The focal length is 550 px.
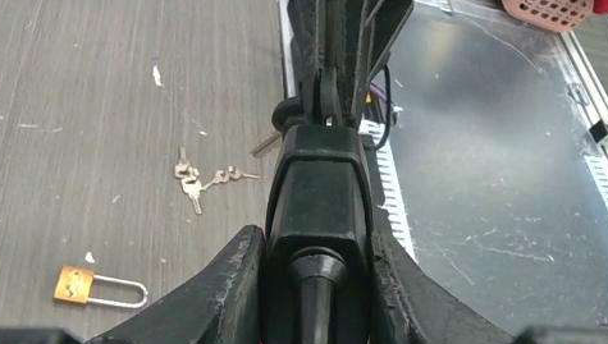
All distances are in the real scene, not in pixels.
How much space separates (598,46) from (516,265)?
0.699 m

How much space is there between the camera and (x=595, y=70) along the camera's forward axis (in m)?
0.994

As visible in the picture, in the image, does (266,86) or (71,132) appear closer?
(71,132)

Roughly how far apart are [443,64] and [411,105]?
0.406ft

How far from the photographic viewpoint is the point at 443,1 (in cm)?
92.6

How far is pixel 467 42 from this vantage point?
883 mm

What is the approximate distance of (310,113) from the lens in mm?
198

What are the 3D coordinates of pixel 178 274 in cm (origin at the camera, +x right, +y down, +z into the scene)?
(-11.3, 9.3, 50.4)

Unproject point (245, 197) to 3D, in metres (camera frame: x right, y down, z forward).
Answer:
(-0.061, 0.027, 0.576)

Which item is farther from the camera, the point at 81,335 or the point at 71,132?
the point at 71,132

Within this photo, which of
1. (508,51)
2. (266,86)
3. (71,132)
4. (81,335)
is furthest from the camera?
(508,51)

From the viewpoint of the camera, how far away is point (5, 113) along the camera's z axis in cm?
54.0

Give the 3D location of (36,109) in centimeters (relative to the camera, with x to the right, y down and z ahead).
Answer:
(-26.4, -6.2, 55.3)

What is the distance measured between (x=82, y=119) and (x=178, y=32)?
181 mm

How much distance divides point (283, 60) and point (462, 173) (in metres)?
0.272

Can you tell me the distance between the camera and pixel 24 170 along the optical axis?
0.512 metres

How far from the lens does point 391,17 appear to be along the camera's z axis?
0.229m

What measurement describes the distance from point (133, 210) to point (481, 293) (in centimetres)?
37.8

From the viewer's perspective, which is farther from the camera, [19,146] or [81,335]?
[19,146]

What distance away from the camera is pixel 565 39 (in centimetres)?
100.0

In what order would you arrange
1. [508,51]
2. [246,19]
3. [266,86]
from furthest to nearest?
1. [508,51]
2. [246,19]
3. [266,86]

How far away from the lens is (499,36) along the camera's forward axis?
92.9 cm

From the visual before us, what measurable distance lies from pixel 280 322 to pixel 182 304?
34 mm
